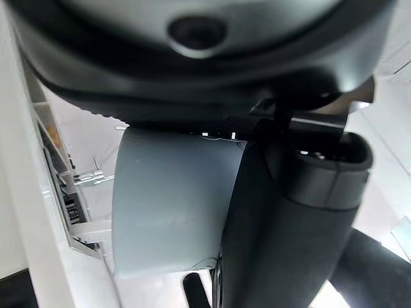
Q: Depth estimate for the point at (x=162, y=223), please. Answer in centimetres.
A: I'd estimate 8.9 cm.
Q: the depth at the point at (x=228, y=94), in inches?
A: 2.3 in.
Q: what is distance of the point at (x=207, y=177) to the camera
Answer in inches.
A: The depth is 3.8 in.
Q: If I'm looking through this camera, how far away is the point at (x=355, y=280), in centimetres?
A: 6.7 cm from the camera.
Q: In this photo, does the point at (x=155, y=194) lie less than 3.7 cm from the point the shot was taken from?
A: No.
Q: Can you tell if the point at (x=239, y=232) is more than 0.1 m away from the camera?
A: No.
